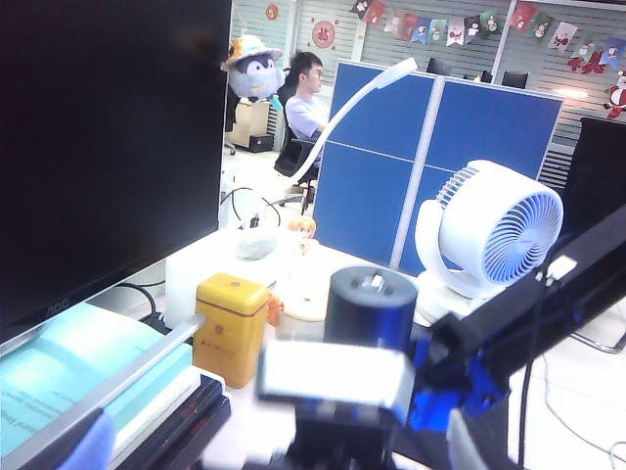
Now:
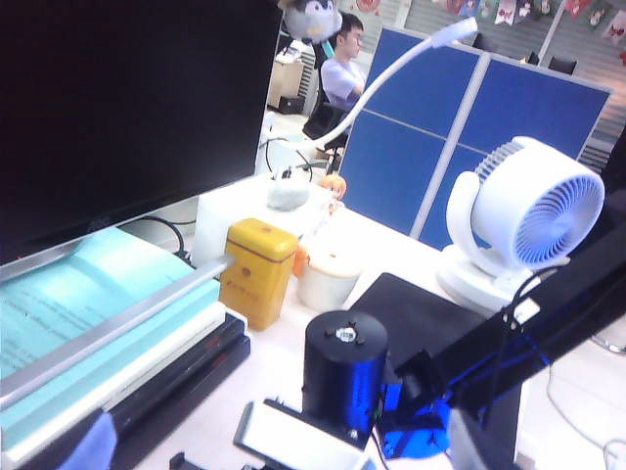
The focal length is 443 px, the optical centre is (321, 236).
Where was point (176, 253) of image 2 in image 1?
[147, 316]
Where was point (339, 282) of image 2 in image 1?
[316, 326]
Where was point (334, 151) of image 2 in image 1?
[307, 184]
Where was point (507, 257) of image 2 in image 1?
[478, 277]
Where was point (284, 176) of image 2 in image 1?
[252, 224]
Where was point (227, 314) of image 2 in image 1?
[202, 377]
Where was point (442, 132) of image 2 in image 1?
[409, 155]
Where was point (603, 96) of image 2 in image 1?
[556, 104]
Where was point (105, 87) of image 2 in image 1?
[49, 175]
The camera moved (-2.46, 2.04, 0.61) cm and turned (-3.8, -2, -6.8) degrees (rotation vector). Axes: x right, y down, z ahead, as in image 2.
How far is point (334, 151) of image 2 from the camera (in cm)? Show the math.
Same point in image 1: (307, 184)
Lens distortion: small
With the camera's turn undone = (307, 184) rotated by (3.8, 2, 6.8) degrees = (330, 154)
Disparity in x = 330 - 334 = -4 px, too small to triangulate
Estimated depth ≈ 337.8 cm
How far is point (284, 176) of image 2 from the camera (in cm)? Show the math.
Same point in image 1: (252, 224)
Lens distortion: small
With the camera's turn undone = (252, 224) rotated by (3.8, 2, 6.8) degrees = (271, 188)
Disparity in x = 271 - 284 = -13 px
Pixels from centre = 271 - 321 = -50 px
Depth = (focal length × move right - pixels from centre × move ahead) / disparity = (443 × (-2.46) - (-50) × 0.61) / (-13) = (-1089.78 - (-30.5)) / (-13) = -1059.28 / (-13) = 81.5 cm
